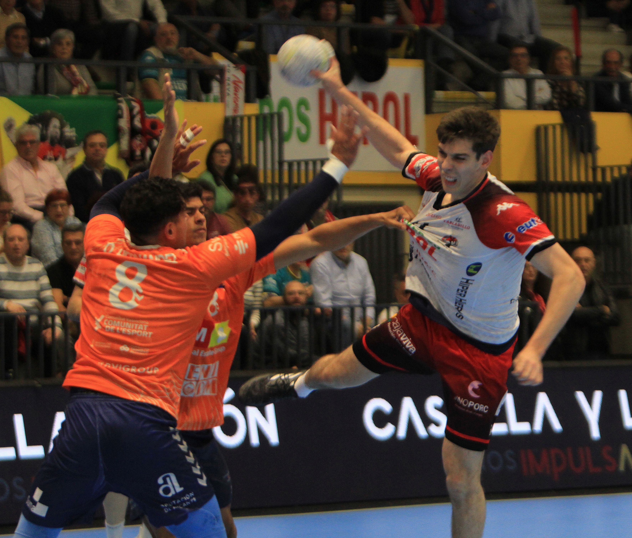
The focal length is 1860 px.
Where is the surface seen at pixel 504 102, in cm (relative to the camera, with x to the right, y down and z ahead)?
(240, -212, 2369)

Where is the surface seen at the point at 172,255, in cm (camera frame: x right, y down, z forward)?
(-56, -5, 722)

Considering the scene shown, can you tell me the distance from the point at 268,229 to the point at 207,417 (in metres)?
1.38

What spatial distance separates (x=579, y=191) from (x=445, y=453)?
13.7 m

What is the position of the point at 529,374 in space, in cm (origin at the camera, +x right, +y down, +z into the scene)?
(93, 46, 814)

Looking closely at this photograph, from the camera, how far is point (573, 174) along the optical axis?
78.6 ft

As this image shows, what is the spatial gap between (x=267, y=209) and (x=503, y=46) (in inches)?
321

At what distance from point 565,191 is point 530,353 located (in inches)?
592

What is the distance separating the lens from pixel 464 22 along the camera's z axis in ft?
83.3

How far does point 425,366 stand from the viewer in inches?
404

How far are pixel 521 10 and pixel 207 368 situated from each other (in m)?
18.6

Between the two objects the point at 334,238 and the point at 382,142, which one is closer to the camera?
the point at 334,238

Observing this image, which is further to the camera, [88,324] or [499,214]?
[499,214]

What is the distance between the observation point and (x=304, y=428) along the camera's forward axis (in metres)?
14.4

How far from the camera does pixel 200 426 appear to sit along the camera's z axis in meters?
8.56

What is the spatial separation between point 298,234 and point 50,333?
4.74 meters

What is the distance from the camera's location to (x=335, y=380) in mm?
10305

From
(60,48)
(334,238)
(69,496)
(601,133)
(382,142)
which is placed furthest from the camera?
(601,133)

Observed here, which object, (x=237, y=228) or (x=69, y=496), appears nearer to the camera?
(x=69, y=496)

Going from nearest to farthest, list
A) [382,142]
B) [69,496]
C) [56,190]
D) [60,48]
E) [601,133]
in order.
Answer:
[69,496]
[382,142]
[56,190]
[60,48]
[601,133]

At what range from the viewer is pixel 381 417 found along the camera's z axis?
14773mm

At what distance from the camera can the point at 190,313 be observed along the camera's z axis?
7230mm

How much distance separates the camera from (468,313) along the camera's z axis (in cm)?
958
